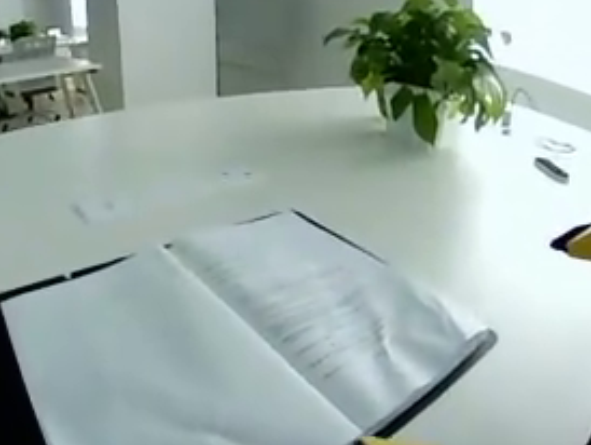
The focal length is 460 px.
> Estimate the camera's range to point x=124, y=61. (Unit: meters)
approximately 2.638 meters
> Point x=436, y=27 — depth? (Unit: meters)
approximately 0.875 meters
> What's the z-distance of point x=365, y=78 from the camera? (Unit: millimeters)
approximately 981 millimeters
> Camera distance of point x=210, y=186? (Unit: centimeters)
approximately 67.0 centimeters
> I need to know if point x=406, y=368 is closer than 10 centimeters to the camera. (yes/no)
no
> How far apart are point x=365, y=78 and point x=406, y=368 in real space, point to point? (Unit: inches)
approximately 30.3 inches
